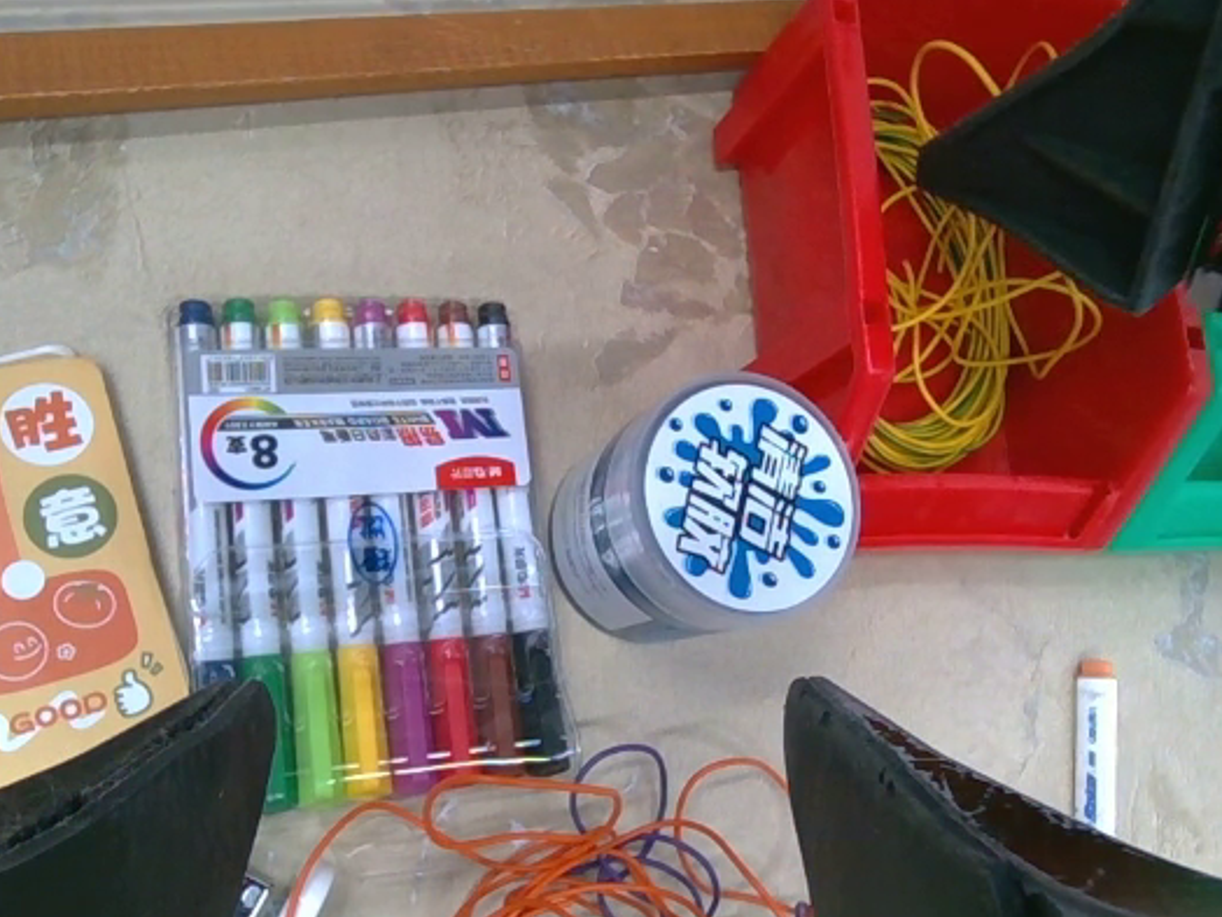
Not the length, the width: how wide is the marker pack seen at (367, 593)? That'd be about 3.7 inches.
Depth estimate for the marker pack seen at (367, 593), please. I'd estimate 10.8 inches.
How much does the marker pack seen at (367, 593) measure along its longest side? Best guess, 5.5 inches.
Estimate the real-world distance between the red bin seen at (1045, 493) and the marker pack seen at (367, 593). That's roughly 8.3 inches.
